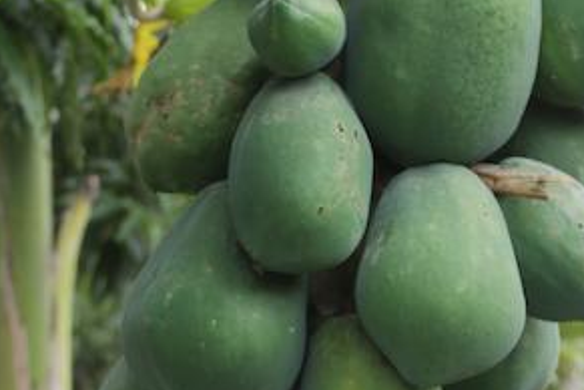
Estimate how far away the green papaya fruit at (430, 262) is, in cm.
90.3
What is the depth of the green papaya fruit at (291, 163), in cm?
90.2
